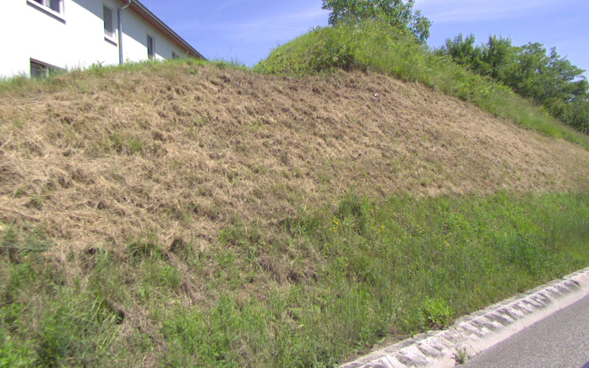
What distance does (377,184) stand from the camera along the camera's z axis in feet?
20.8

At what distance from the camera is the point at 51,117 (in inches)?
167

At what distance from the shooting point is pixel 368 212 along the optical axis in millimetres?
4643

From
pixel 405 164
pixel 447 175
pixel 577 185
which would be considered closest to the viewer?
pixel 405 164

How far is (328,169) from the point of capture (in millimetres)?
5968

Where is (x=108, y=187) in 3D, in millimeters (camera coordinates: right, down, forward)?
(-1761, 31, 3781)

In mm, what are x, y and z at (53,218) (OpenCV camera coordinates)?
(-1950, 274, 3195)

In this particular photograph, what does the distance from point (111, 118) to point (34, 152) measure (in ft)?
3.44

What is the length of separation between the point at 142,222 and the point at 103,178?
2.31ft

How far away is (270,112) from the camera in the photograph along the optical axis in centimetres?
652

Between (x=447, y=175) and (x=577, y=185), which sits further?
(x=577, y=185)

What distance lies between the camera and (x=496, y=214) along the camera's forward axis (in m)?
7.67

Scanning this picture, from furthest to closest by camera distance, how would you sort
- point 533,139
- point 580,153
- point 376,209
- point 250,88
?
point 580,153 → point 533,139 → point 250,88 → point 376,209

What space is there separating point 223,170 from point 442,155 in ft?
17.6

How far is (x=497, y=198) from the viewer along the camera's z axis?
843 cm

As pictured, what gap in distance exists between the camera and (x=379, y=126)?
8164 mm

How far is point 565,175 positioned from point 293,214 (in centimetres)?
1281

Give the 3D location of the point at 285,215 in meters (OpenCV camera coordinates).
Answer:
(-0.11, 0.33, 4.65)

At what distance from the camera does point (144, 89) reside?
5556mm

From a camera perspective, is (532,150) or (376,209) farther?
(532,150)

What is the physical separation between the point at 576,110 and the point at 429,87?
3530cm

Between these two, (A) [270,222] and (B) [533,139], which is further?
(B) [533,139]

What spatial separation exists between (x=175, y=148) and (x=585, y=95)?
1941 inches
